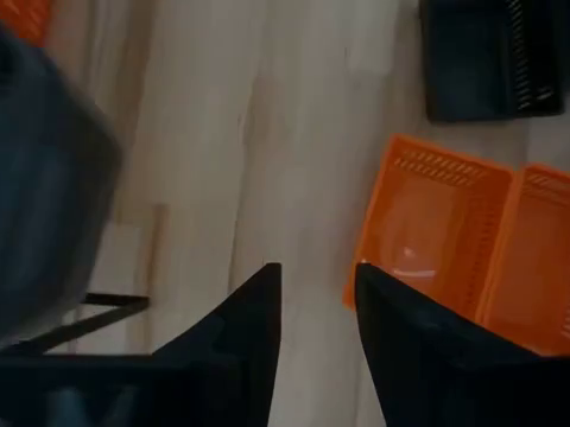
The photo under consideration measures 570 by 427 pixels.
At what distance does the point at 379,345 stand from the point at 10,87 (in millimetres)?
159

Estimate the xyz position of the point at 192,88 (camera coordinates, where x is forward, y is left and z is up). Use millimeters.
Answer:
(385, 92, 125)

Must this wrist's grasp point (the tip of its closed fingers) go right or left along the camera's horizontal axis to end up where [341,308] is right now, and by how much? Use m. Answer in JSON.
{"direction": "right", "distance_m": 0.043}

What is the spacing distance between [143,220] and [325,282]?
187 mm

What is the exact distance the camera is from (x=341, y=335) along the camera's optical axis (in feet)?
1.202

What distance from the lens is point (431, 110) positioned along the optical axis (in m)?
0.378

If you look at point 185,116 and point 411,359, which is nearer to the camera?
point 411,359

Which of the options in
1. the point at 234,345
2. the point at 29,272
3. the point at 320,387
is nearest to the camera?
the point at 234,345

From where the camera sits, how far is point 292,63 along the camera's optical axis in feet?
1.269

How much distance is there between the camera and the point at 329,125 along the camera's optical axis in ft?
1.250

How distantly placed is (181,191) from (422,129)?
9.67 inches

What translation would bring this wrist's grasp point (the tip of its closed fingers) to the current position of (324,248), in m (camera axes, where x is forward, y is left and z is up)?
(0.263, -0.028, -0.014)

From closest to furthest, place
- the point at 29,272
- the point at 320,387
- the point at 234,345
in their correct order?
the point at 234,345 → the point at 29,272 → the point at 320,387

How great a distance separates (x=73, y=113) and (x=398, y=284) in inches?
6.61

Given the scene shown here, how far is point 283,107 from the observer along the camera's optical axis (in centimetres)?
38.3

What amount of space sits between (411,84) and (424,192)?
0.361ft

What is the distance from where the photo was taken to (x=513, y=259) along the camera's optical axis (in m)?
0.367

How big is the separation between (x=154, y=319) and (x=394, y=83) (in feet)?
1.084

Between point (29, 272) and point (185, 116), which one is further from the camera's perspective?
point (185, 116)

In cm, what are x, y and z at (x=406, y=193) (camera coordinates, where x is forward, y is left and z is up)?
(37.4, -11.9, 1.9)

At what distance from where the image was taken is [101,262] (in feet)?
1.213

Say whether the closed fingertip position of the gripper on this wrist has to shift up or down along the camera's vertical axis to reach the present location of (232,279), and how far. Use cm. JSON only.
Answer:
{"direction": "down", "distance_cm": 4.3}

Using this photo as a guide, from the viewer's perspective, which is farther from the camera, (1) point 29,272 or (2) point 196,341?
(1) point 29,272

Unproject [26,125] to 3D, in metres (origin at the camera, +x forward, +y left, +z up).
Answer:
(0.152, 0.102, 0.035)

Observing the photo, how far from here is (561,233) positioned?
0.368 meters

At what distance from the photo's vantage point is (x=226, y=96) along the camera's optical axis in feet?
1.260

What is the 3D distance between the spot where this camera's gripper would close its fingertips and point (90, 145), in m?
0.155
